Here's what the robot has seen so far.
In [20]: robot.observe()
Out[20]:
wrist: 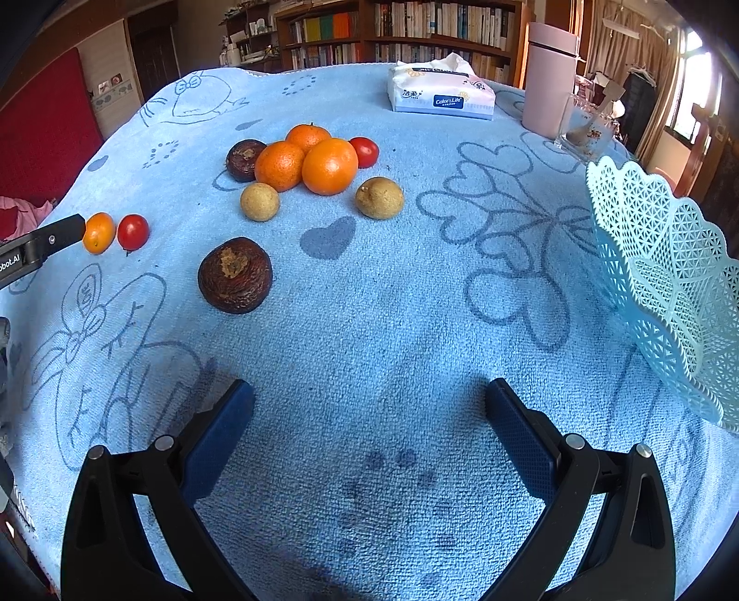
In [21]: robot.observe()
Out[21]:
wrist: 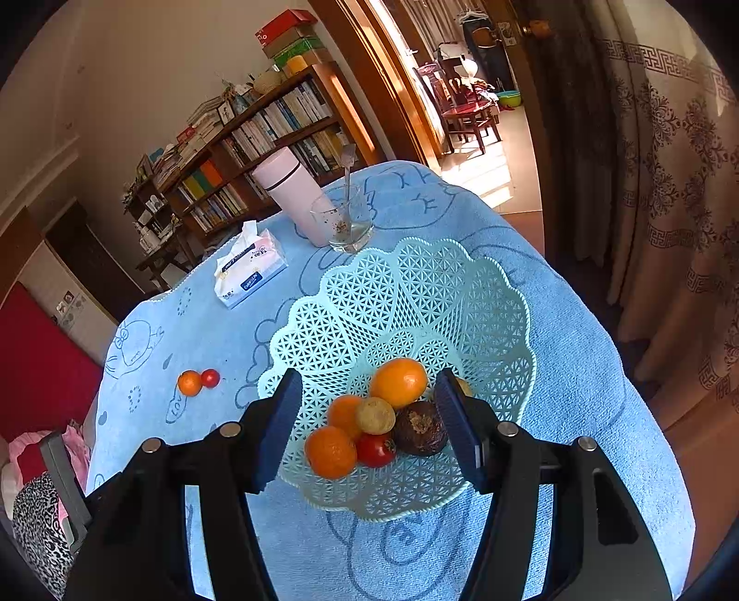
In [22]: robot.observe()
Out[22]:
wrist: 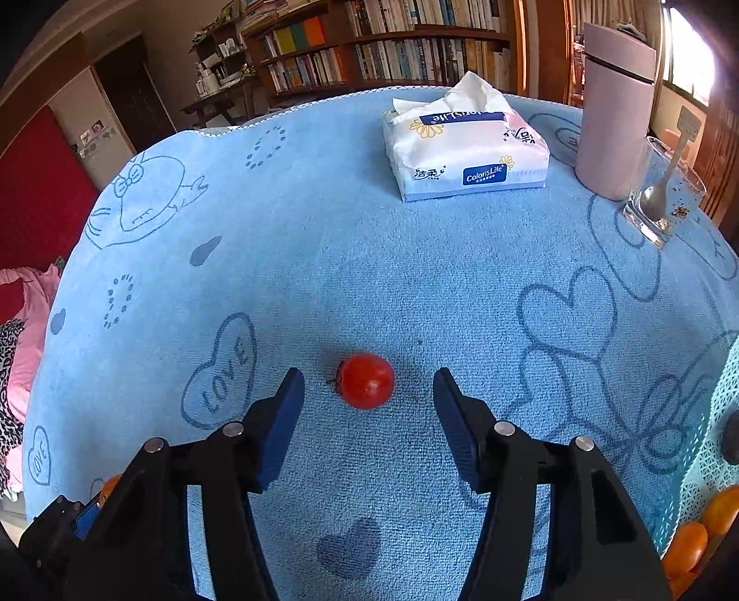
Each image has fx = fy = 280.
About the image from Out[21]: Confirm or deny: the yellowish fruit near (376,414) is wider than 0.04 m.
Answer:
no
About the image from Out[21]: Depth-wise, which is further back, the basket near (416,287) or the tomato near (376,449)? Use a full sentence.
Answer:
From the camera's viewpoint, the farther of the basket near (416,287) and the tomato near (376,449) is the basket.
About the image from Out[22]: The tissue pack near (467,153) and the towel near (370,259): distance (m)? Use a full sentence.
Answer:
distance from the tissue pack near (467,153) to the towel near (370,259) is roughly 0.104 m
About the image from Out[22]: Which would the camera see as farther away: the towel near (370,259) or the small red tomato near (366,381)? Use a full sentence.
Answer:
Of the towel near (370,259) and the small red tomato near (366,381), the more distant from the viewpoint is the towel.
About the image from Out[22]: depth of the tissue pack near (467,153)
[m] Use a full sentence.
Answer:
From where the picture was taken, the tissue pack near (467,153) is about 0.172 m away.
